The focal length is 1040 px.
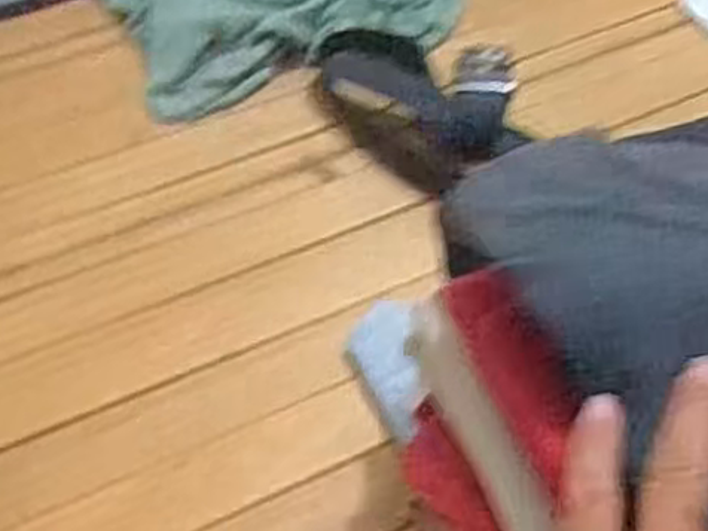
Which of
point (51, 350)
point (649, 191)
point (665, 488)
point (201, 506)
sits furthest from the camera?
point (51, 350)

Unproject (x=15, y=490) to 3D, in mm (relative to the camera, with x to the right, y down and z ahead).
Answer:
(-188, 125, 575)

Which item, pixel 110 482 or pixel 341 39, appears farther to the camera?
pixel 341 39

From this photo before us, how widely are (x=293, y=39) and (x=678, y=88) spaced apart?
29.3 cm

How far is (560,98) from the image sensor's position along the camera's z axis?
0.778 metres

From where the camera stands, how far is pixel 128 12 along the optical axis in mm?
859

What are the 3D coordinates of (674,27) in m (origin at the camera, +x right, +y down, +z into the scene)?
(0.258, -0.192, 0.849)

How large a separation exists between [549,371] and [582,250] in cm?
4.7

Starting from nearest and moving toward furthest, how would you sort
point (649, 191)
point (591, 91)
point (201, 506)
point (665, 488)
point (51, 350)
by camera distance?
point (665, 488)
point (649, 191)
point (201, 506)
point (51, 350)
point (591, 91)

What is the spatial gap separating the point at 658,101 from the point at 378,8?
22.8 cm

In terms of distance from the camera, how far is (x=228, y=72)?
2.609ft

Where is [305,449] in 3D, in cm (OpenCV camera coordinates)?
(-2.8, 10.6, 59.7)

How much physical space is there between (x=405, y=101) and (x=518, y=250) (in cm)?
40.3

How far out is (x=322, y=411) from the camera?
61.4cm

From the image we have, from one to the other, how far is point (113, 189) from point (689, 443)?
50.5 centimetres

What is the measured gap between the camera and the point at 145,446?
0.608 meters

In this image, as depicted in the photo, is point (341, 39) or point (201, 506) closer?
point (201, 506)

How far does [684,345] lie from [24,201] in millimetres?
508

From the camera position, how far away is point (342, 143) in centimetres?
75.8

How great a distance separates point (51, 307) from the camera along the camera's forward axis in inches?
26.64

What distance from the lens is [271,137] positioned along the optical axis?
769 mm

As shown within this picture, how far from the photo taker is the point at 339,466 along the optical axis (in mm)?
586

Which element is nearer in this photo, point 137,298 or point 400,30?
point 137,298
